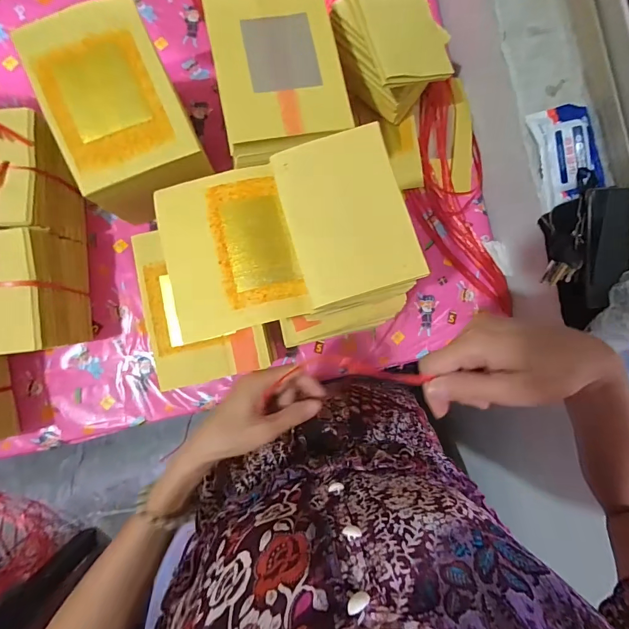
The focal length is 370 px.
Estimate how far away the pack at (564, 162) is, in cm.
57.0
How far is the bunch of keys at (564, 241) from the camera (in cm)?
55.4
